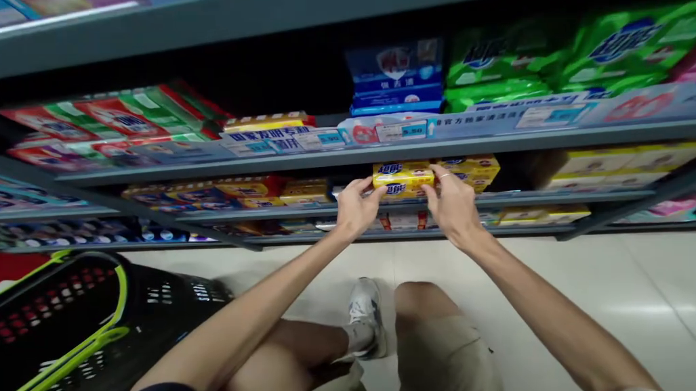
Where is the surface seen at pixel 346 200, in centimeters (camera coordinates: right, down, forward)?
(-0.1, 1.2, 35.2)

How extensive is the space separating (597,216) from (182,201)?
3.652 ft

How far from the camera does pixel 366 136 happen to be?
312 mm

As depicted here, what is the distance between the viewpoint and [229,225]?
76.2 centimetres

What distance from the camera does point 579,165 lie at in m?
0.325

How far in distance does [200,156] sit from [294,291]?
1.080ft

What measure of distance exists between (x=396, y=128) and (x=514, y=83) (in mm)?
164

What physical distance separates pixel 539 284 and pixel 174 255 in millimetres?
1411

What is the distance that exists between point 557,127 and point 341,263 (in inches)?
28.94

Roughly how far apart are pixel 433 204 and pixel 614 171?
0.364 metres

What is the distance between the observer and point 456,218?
0.284m

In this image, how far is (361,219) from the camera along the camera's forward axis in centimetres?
33.6

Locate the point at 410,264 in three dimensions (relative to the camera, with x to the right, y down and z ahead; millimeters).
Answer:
(238, 351, 751)

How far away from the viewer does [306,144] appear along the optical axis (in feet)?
1.127

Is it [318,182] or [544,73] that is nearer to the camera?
[544,73]

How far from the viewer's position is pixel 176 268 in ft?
3.501

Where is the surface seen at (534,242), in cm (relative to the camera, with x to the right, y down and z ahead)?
(70.8, 23.2, 68.1)

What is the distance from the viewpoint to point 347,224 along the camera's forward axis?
326mm

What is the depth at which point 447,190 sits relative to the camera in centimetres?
28.8
